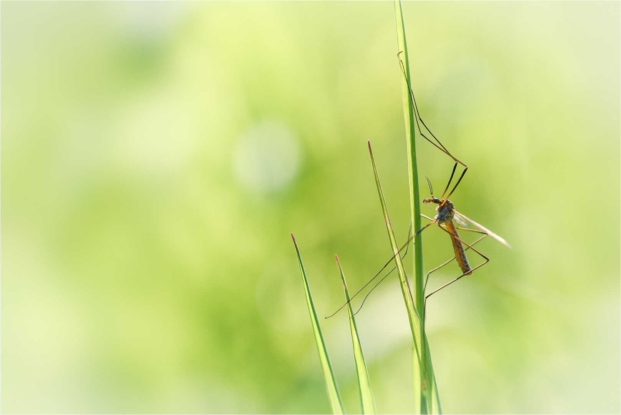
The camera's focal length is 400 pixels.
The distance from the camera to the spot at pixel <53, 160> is 7.9 cm.
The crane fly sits 7.6 cm from the camera.
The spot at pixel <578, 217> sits 8.7 cm from the camera.
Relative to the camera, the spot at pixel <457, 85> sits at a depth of 8.8 cm.
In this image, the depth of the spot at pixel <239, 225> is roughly 8.0 cm.
